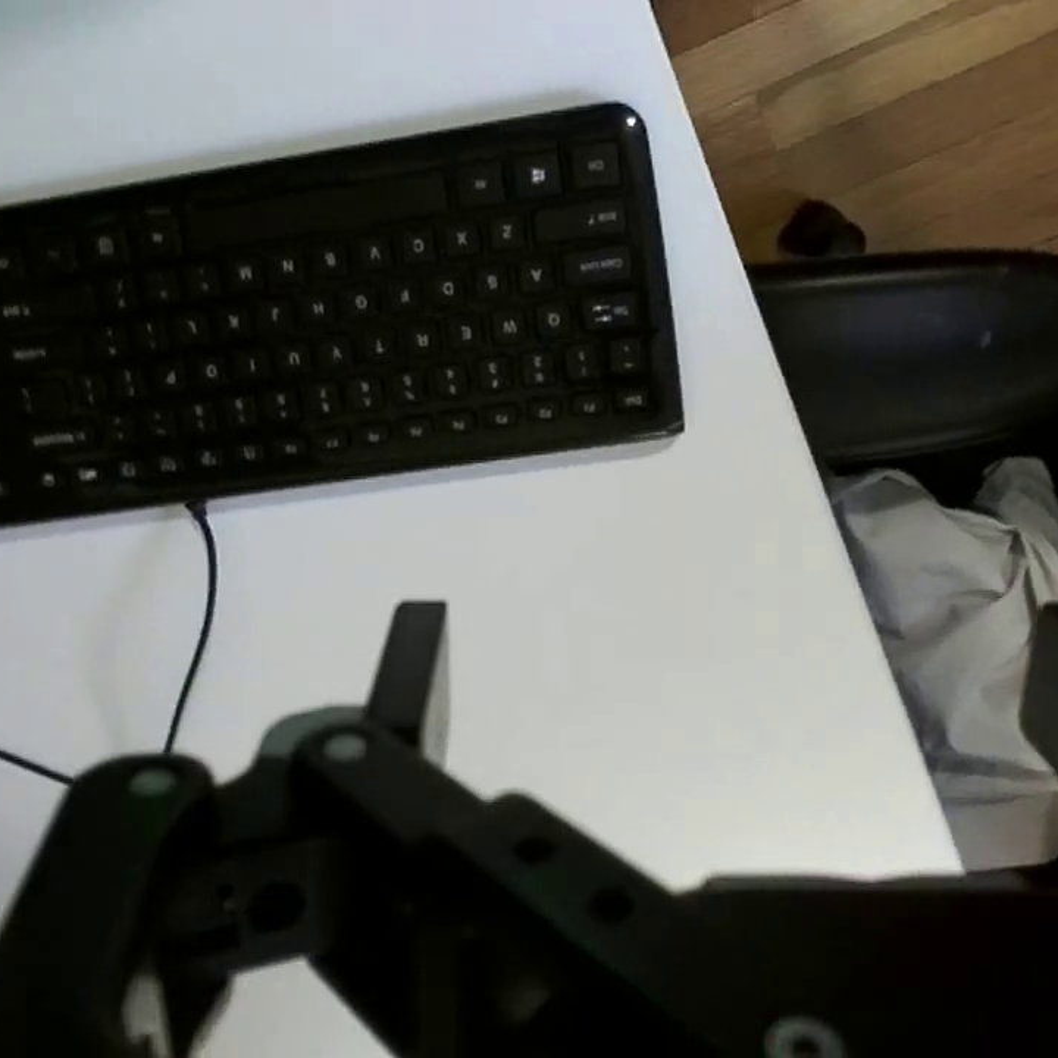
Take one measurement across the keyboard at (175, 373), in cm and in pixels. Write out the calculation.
True span ≈ 13.6 cm
Opposite edges: (148, 183), (194, 500)
Span in pixels = √((194 - 148)² + (500 - 183)²) = 320 px
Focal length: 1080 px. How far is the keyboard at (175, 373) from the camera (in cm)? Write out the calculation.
Depth = focal length · true span / span in pixels = 1080 · 13.6 / 320 = 45.9 cm
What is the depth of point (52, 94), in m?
0.465
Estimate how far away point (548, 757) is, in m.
0.514
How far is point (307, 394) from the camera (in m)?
0.459
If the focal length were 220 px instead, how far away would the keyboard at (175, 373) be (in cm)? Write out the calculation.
Depth = focal length · true span / span in pixels = 220 · 13.6 / 320 = 9.3 cm
